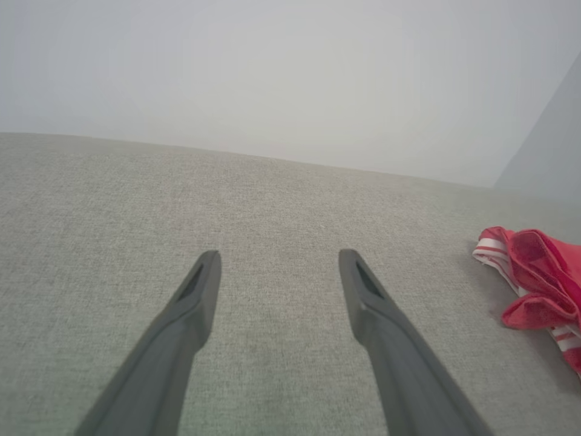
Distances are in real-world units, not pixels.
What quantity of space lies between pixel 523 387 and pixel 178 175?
0.339 meters

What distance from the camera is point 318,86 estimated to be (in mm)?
540

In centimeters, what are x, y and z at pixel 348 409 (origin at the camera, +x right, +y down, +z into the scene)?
(3.2, 10.4, 15.5)

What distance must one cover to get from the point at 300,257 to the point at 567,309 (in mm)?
195

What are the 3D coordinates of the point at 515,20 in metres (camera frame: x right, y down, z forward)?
(0.404, -0.355, 0.523)

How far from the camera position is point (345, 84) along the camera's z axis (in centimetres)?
54.6

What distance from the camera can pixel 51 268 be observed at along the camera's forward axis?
0.188m

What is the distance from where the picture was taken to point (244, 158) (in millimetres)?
391

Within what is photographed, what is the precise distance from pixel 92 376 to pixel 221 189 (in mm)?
197

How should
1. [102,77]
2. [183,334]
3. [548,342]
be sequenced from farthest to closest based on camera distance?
[102,77]
[548,342]
[183,334]

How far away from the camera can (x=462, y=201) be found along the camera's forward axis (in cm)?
39.4

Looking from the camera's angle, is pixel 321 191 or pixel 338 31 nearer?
pixel 321 191

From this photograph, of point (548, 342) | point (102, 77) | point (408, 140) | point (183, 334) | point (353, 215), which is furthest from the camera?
point (408, 140)

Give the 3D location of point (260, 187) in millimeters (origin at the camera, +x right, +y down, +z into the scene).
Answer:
(-32, -34, 322)

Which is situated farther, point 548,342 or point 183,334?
point 548,342

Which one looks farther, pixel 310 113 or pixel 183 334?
pixel 310 113

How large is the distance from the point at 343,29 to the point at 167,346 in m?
0.560

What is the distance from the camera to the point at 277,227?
0.866 ft

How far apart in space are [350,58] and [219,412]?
553 mm

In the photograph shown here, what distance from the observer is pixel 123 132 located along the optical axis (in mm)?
533

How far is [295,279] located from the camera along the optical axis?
0.712 feet

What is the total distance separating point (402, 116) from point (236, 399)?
1.955 feet

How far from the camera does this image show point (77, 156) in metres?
0.317
